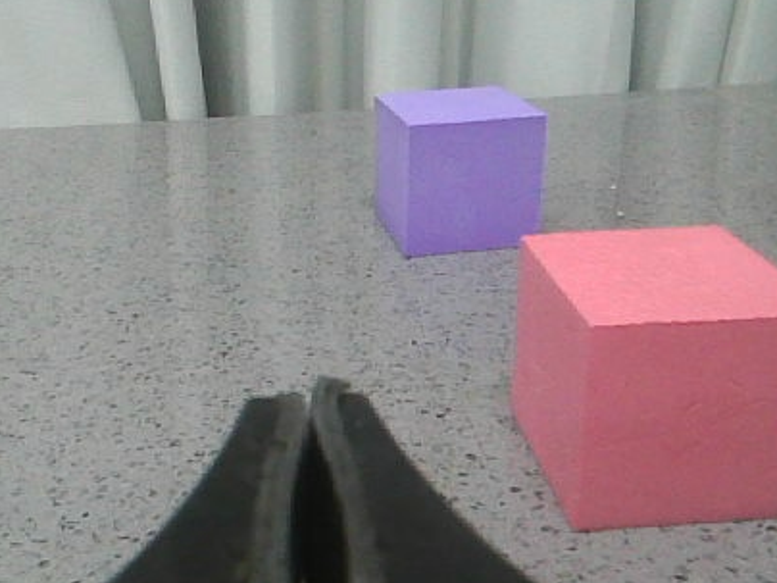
(1) From the camera's angle, does the pink-red cube @ column 676, row 356 head right if it's pushed away from the purple cube @ column 462, row 151?
(A) no
(B) yes
Solution: (B) yes
(2) If the purple cube @ column 462, row 151 were put where the pink-red cube @ column 676, row 356 is and the pink-red cube @ column 676, row 356 where the purple cube @ column 462, row 151 is, would the pink-red cube @ column 676, row 356 be moving toward the camera?
(A) yes
(B) no
Solution: (B) no
(3) Does a band rising from the image's bottom edge touch the purple cube @ column 462, row 151 before it touches the pink-red cube @ column 676, row 356?
(A) yes
(B) no
Solution: (B) no
(4) To wedge a folded napkin into the gap between the purple cube @ column 462, row 151 and the pink-red cube @ column 676, row 356, which side of the purple cube @ column 462, row 151 should it go against, from the camera's view: right or left?
(A) right
(B) left
Solution: (A) right
(5) If this were one lens of a stereo pair, which would show the smaller disparity between left and right images: the pink-red cube @ column 676, row 356 or the purple cube @ column 462, row 151?
(A) the purple cube
(B) the pink-red cube
Solution: (A) the purple cube
